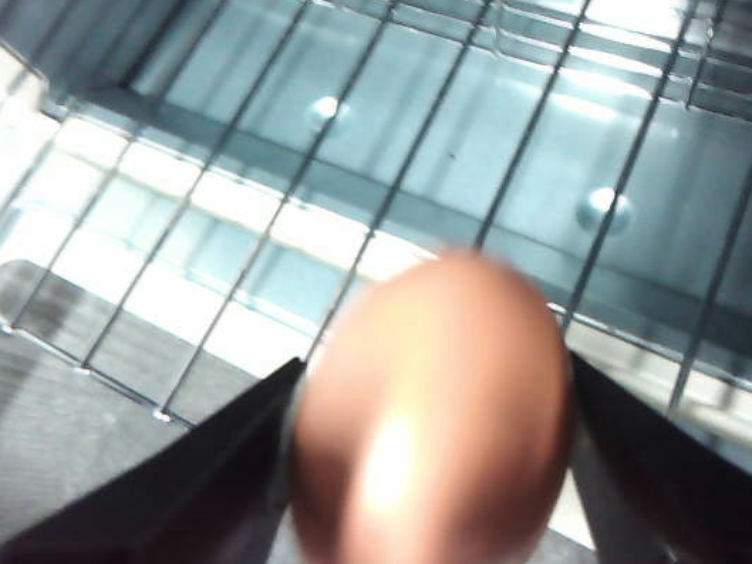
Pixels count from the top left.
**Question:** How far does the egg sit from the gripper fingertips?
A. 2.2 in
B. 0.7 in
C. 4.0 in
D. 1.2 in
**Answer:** D. 1.2 in

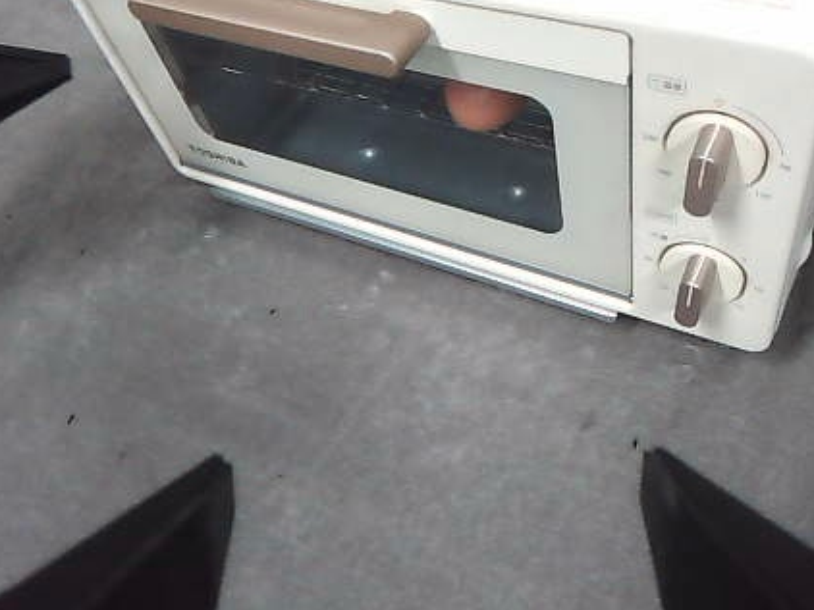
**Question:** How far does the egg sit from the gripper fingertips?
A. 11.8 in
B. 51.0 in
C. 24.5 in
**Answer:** A. 11.8 in

